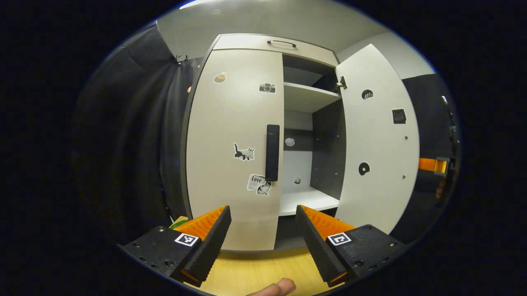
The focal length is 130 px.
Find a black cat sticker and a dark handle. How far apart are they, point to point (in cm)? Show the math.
Black cat sticker: pixel (244, 154), depth ≈ 31.1 cm
Dark handle: pixel (273, 128), depth ≈ 28.3 cm
Gap in the image plane ≈ 9.4 cm
Depth gap = 31.1 − 28.3 = 2.8 cm
Straight-line distance = √(gap in the image plane² + depth gap²) = √(9.4² + 2.8²) = 9.8 cm
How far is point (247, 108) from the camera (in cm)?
31.1
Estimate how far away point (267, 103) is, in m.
0.318
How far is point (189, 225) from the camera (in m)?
0.084
